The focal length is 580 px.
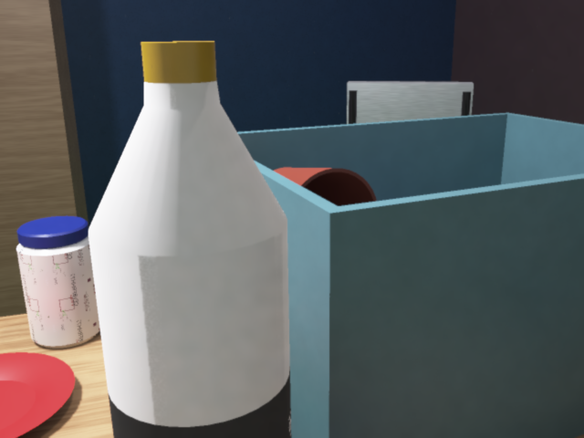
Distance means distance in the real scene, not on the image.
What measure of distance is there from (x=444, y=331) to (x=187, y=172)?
224mm

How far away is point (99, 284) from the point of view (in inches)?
9.84

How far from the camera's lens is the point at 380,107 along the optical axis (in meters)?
1.993

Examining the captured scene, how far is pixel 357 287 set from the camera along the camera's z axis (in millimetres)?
342

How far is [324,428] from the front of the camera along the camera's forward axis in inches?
14.57

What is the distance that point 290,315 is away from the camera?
0.401 meters

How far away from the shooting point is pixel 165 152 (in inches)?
9.22

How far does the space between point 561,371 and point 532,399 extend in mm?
32

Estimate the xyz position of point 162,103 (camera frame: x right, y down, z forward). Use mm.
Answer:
(-52, -47, 238)

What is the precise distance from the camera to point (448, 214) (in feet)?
1.162

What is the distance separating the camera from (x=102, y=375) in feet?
1.882

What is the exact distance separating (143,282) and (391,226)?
0.161 m

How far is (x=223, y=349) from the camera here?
24.2 centimetres

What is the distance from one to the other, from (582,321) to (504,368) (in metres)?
0.076

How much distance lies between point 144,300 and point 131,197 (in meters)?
0.041

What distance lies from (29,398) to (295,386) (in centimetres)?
27.1

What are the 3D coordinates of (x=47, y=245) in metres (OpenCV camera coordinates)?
(-0.242, 0.027, 0.589)

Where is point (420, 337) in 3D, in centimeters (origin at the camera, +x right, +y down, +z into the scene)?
(8.2, 7.6, 37.2)
